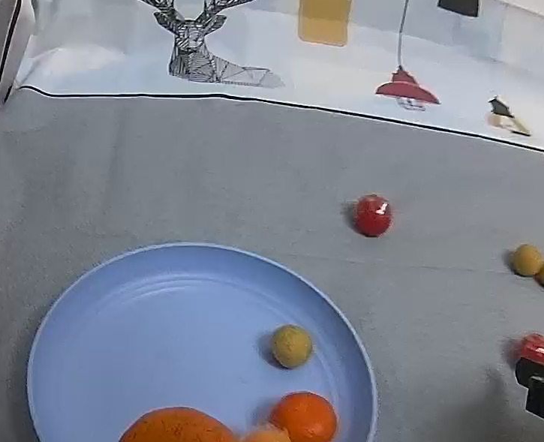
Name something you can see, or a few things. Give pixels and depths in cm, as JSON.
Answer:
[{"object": "blue plate", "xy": [137, 319], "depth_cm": 33.4}, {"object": "printed deer-and-lamp cloth", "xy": [235, 4], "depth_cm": 61.5}, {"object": "yellow-green fruit", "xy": [290, 345], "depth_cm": 33.0}]

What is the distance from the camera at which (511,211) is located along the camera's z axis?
52.5 centimetres

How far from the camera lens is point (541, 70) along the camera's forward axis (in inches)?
27.27

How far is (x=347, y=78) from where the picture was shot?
0.639m

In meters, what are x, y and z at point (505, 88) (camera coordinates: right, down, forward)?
(0.313, -0.187, 0.693)

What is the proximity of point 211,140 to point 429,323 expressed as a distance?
248 mm

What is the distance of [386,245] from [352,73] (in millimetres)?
271

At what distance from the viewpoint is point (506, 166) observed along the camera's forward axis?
0.582 m

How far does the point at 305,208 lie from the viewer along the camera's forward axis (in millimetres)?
466

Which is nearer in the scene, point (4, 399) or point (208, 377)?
point (4, 399)

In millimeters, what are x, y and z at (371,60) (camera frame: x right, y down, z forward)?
(123, -197, 657)

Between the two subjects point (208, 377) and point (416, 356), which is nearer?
point (208, 377)

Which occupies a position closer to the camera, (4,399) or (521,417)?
(4,399)

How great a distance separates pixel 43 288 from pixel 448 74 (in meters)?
0.551

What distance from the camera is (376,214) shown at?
0.451 meters

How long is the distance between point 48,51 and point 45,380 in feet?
1.414

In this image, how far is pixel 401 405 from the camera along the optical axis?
1.114 ft

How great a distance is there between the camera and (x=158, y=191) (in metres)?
0.442
